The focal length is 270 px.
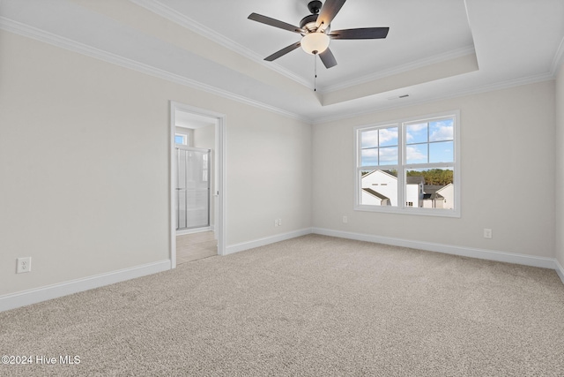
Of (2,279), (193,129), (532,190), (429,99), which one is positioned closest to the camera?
(2,279)

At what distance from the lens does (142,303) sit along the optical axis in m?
2.38

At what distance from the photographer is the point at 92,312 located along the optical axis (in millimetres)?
2193

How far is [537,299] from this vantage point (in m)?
2.42

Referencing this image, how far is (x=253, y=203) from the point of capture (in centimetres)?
449

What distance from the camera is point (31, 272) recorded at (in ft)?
7.77

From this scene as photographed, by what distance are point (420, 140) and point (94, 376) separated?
476cm

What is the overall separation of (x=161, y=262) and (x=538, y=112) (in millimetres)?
5074

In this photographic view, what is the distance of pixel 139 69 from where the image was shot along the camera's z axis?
3.04m

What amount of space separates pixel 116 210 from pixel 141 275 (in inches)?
31.9

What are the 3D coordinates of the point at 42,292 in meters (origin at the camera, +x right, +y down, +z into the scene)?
(-2.16, 0.94, 2.41)

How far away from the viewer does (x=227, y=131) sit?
4074 millimetres

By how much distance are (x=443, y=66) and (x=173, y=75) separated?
3434 mm

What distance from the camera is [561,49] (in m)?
2.67

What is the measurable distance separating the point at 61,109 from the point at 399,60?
395 cm

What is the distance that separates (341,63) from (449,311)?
3.15 m

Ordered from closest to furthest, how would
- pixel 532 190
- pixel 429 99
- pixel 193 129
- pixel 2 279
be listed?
pixel 2 279 < pixel 532 190 < pixel 429 99 < pixel 193 129

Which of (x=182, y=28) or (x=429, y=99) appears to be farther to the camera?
(x=429, y=99)

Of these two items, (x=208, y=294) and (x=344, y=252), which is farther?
(x=344, y=252)

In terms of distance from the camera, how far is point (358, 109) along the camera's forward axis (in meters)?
4.82

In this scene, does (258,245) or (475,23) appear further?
(258,245)

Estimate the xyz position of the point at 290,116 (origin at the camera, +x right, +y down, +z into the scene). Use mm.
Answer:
(162, -1384, 5160)

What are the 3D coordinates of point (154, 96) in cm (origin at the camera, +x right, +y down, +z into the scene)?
(-154, -110, 321)
